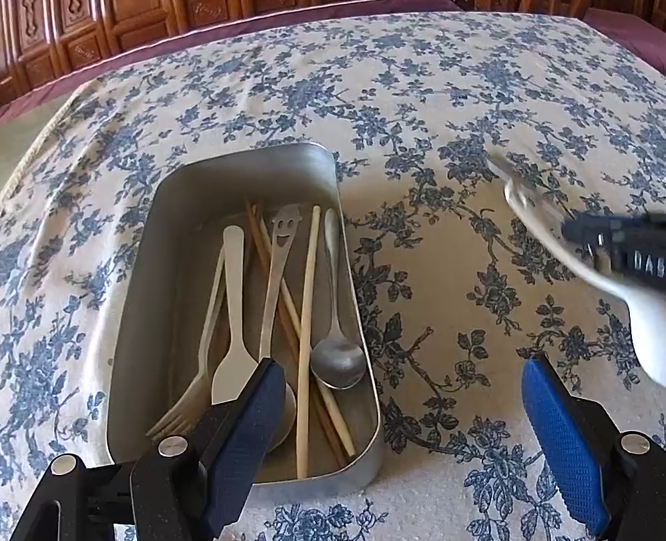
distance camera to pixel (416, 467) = 17.8cm
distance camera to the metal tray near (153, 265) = 23.3cm
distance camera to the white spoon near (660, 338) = 15.9cm
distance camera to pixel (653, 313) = 16.2cm
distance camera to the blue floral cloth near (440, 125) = 35.6cm
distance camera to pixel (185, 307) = 25.6cm
